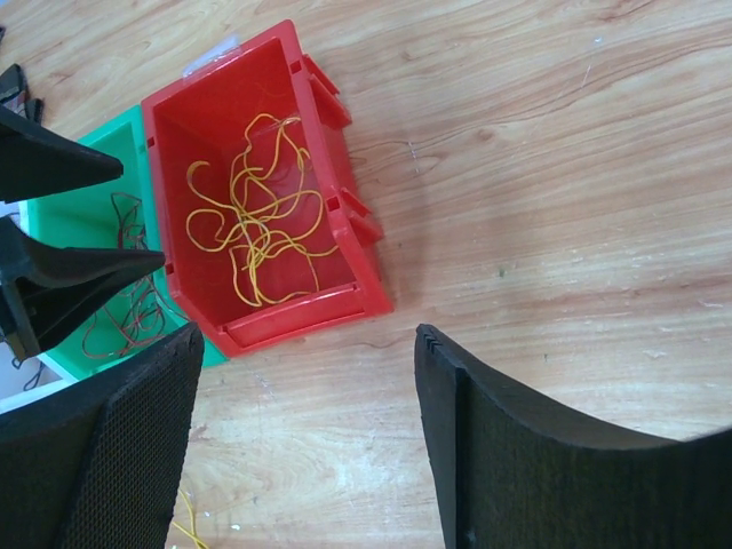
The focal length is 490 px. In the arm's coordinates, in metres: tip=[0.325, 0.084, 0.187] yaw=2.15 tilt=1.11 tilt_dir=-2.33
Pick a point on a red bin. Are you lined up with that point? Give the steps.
Red bin: pixel (268, 79)
Where the gripper would land if lowered vertically: (438, 351)
Offset right in the image ≈ -0.094 m
Offset up in the image ≈ 0.179 m
Image right, in the arm's axes = (cos(yaw), sin(yaw)) = (cos(2.15), sin(2.15)) = (-0.547, 0.837)
Image up, in the arm's axes = (-sin(yaw), cos(yaw)) = (-0.837, -0.547)
Move = offset right × image right + offset up × image up = -0.094 × (-0.547, 0.837) + 0.179 × (-0.837, -0.547) = (-0.098, -0.177) m
Goal = tip + move = (0.325, 0.084) + (-0.098, -0.177) = (0.227, -0.093) m
Distance to move = √((-0.098)² + (-0.177)²) = 0.202 m
Lined up (within 0.02 m)? 0.202 ≥ 0.02, so no
